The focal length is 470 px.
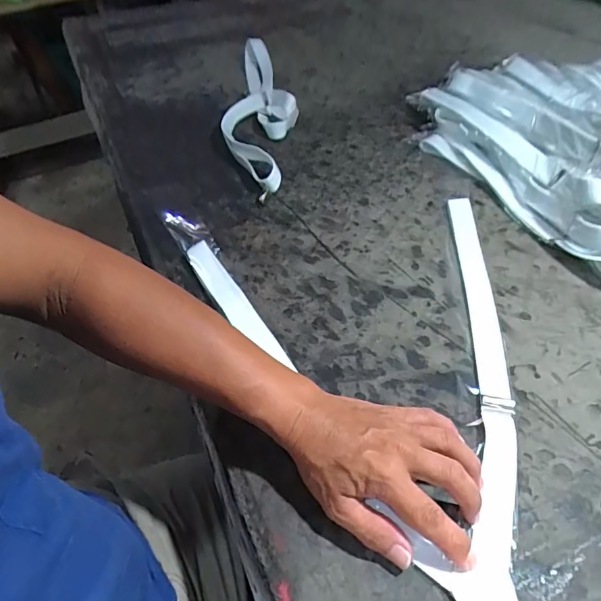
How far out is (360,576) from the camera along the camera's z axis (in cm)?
32.4

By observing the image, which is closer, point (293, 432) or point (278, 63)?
point (293, 432)

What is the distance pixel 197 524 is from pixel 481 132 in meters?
0.608

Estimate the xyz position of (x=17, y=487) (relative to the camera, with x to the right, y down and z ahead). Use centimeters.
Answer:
(-14.8, 9.7, 24.6)

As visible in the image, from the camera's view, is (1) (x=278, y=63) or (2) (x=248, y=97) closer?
(2) (x=248, y=97)

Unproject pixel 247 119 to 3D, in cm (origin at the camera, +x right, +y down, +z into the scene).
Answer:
(-8.7, -29.5, 76.9)

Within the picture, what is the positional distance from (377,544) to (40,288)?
0.292 m

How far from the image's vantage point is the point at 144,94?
89.7 cm

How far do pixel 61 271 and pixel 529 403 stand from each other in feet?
1.289

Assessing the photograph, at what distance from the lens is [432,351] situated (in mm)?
461

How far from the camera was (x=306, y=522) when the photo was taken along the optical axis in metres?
0.350

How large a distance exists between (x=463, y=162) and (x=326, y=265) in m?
0.273

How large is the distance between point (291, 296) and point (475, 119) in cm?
37.4

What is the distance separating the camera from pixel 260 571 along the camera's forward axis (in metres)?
0.335

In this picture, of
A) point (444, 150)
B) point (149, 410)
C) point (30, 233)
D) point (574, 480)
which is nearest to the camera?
point (30, 233)

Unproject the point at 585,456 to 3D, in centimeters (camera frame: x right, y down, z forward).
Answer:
(22.7, 12.4, 37.6)

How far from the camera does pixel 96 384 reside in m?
1.379

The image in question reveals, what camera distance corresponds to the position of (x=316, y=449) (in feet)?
1.117

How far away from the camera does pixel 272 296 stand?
1.713ft

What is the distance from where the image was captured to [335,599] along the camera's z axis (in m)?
0.315

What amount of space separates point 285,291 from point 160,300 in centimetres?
19.1

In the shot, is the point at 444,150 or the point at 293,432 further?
the point at 444,150

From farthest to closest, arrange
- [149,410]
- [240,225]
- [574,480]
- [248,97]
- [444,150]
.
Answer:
[149,410], [248,97], [444,150], [240,225], [574,480]
